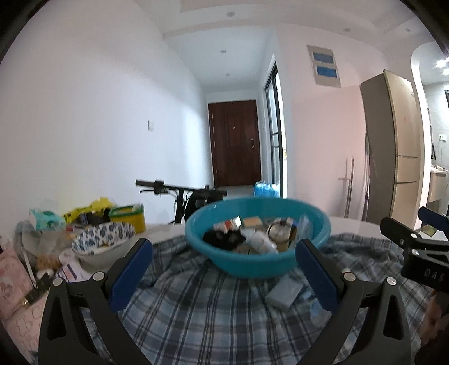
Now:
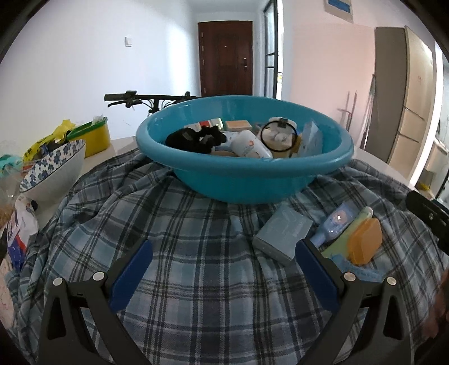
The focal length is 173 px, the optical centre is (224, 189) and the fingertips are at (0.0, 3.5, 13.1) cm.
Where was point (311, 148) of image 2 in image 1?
[303, 236]
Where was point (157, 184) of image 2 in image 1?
[200, 268]
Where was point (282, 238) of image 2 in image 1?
[283, 296]
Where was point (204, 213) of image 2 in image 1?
[233, 286]
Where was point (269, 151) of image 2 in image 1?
[274, 244]
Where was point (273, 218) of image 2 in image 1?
[278, 285]
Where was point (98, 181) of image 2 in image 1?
[151, 262]
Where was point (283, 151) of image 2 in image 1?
[284, 243]
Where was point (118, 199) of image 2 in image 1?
[171, 276]
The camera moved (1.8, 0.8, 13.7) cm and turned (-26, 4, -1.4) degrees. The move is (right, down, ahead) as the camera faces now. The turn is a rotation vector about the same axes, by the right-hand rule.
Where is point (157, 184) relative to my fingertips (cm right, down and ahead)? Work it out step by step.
In image 1: (200, 268)
Lens distortion: too large to triangulate
Depth: about 22.8 cm
Right of the camera: about -9.3 cm
Down from the camera: about -0.7 cm
From the fingertips = (right, down, depth) - fingertips = (-9.3, -0.7, 22.8) - (0.0, 3.5, 13.1) = (-9.3, -4.2, 9.7) cm
Would the fingertips close on that exact spot? no
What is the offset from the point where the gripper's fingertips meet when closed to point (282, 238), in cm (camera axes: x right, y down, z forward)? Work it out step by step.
In image 1: (283, 296)
Lens distortion: too large to triangulate
Depth: about 16.4 cm
Right of the camera: about 5.9 cm
Down from the camera: about 5.0 cm
From the fingertips = (right, down, depth) - fingertips = (5.9, 5.0, 16.4) - (0.0, 3.5, 13.1) = (5.9, 1.5, 3.3) cm
Would the fingertips close on that exact spot? no
